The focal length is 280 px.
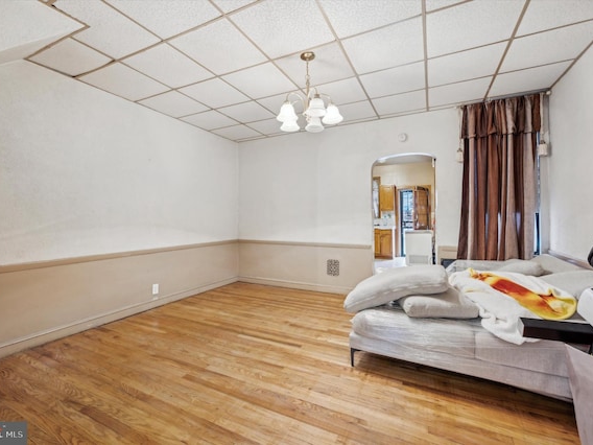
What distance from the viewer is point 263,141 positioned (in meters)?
5.16

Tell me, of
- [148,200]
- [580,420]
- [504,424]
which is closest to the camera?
[580,420]

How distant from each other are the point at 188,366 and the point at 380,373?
153 centimetres

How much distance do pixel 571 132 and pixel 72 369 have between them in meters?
5.04

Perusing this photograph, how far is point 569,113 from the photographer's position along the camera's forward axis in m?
2.91

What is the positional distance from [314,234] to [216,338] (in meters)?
2.47

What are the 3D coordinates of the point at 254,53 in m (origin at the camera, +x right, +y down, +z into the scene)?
(-0.38, -1.52, 2.51)

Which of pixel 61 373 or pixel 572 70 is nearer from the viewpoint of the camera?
pixel 61 373

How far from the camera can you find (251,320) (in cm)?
330

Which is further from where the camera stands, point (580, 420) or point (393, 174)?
point (393, 174)

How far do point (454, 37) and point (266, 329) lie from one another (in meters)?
3.19

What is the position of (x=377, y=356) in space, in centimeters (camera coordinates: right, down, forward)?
(69, 114, 241)

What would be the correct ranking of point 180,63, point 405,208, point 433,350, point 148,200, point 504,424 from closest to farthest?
point 504,424, point 433,350, point 180,63, point 148,200, point 405,208

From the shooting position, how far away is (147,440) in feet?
4.94

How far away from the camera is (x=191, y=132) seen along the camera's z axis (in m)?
4.39

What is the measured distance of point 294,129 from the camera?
9.01 feet

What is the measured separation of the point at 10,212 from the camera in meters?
2.46

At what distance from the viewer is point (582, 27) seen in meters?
2.22

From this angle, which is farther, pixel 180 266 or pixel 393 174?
pixel 393 174

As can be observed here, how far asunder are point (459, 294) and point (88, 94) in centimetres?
413

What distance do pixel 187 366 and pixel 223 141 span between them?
12.7 feet

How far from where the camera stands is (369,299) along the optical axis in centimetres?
219

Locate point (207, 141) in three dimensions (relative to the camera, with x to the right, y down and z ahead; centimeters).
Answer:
(-151, -136, 469)
